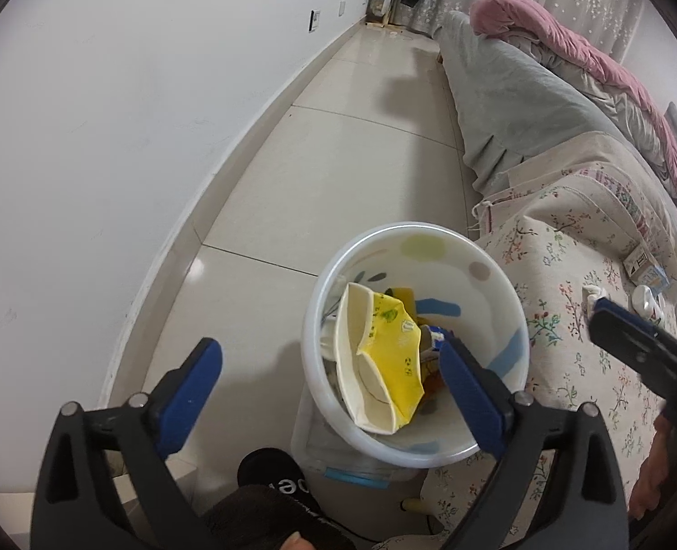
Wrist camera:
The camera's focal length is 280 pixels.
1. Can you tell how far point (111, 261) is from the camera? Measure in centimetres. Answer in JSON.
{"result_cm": 29}
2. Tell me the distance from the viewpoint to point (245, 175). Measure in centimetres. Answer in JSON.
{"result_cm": 63}
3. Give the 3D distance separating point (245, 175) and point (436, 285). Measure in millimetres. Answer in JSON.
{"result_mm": 543}
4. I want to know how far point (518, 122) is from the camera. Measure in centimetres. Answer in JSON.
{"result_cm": 41}
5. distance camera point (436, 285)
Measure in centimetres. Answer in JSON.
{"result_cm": 28}
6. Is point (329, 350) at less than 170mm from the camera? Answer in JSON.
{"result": false}
